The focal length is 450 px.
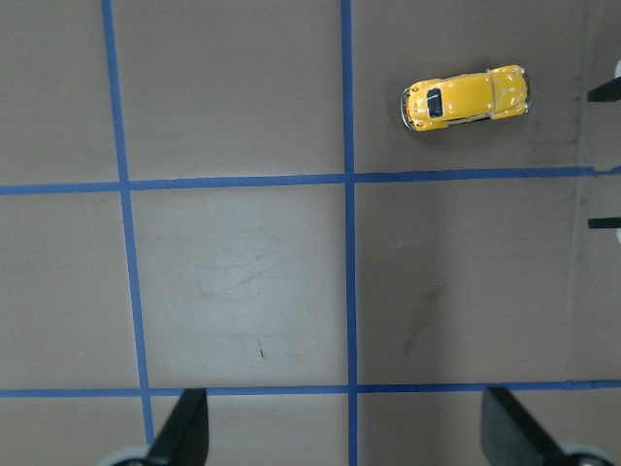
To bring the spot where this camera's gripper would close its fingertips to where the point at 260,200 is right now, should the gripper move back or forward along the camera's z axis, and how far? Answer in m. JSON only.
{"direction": "forward", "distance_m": 0.317}

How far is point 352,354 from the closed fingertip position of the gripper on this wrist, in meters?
0.35

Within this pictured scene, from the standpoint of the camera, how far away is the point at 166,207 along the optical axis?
481 millimetres

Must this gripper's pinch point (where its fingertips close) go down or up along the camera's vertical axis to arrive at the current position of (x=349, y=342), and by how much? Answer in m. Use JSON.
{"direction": "down", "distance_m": 0.064}

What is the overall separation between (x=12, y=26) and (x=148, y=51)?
0.14 m

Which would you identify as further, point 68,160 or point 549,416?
point 549,416

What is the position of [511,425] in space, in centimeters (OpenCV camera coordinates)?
(5.4, 5.3, 12.4)

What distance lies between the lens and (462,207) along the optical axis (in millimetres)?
474

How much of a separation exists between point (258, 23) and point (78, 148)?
0.23 meters

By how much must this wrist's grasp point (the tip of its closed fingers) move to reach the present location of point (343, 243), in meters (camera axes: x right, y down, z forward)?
(0.019, -0.047, 0.323)

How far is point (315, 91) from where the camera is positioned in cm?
45.7

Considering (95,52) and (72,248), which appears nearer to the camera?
(95,52)

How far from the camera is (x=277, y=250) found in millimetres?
487

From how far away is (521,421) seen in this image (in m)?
0.12

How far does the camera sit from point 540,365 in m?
0.50

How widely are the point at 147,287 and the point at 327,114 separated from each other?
27.3 cm

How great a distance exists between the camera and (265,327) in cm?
50.3

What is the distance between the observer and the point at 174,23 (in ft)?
1.47

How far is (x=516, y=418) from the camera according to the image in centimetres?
12.3

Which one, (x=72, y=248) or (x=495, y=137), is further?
(x=72, y=248)

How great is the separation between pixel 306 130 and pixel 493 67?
198mm

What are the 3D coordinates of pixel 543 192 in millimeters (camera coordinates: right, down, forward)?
(240, -42, 469)

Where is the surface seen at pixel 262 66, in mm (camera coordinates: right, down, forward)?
(-53, -168, 453)

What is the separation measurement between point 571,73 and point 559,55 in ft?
0.07

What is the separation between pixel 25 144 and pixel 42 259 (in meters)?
0.12
